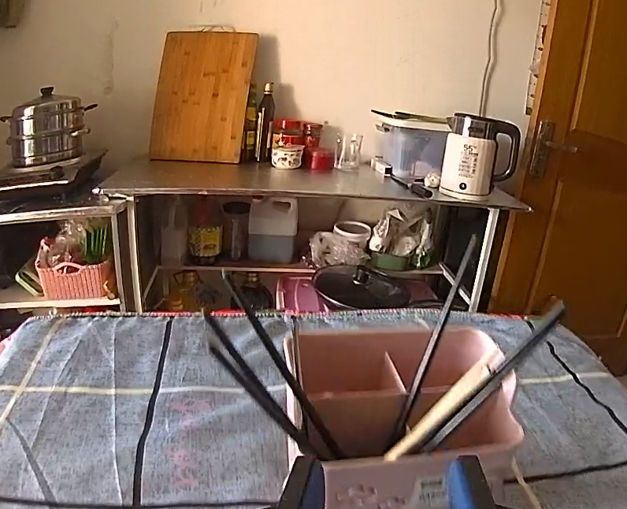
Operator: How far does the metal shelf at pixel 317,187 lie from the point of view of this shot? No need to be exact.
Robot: approx. 1.3 m
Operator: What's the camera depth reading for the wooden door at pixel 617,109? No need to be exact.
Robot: approx. 1.3 m
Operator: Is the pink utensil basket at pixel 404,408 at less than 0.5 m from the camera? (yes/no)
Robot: yes
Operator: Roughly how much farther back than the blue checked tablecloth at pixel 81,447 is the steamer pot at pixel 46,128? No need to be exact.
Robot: approx. 0.8 m
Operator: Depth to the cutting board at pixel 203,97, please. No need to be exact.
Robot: approx. 1.5 m
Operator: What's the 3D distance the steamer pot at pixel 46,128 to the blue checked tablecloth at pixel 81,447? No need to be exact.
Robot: approx. 1.1 m
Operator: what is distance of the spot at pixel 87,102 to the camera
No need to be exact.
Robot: approx. 1.5 m
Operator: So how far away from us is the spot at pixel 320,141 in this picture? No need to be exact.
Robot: approx. 1.6 m
